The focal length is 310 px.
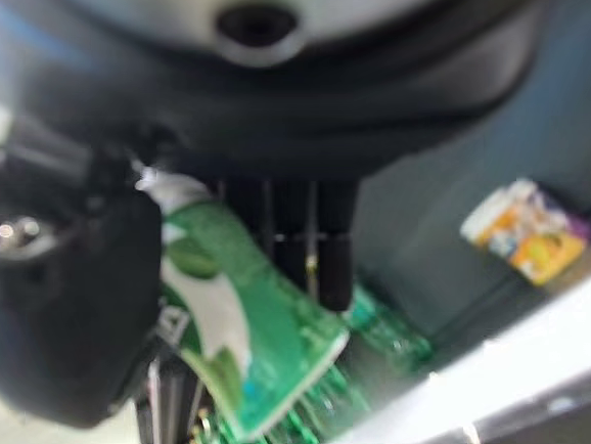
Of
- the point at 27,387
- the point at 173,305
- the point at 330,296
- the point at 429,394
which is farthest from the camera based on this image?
the point at 429,394

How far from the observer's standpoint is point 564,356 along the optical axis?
0.12 metres

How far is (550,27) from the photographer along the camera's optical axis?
288mm

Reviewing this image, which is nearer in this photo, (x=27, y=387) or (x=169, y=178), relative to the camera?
(x=27, y=387)

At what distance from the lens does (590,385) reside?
10.8cm

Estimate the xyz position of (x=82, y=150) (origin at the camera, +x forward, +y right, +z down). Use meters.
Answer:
(0.053, -0.037, -0.012)

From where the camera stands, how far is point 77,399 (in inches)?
2.12

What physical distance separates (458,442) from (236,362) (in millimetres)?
166

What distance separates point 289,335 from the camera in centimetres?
8.3

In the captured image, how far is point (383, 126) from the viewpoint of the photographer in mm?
62

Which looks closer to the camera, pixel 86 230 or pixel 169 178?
pixel 86 230

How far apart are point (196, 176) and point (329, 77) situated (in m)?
0.06

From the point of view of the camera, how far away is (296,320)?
0.279 feet

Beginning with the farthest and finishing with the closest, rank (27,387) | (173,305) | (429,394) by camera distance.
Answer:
(429,394)
(173,305)
(27,387)

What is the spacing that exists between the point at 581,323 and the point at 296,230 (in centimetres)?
10.6

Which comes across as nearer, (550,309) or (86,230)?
(86,230)

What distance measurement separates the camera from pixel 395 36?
0.05 m

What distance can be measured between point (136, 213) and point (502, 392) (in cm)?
16.8

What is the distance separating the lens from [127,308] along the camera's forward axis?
0.06 m

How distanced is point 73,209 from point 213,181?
0.168 ft

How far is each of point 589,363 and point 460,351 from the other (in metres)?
0.06

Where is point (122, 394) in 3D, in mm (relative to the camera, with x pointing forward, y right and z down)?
(63, -37, 37)

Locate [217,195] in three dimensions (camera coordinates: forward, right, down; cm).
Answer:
(10.6, -2.7, -0.9)
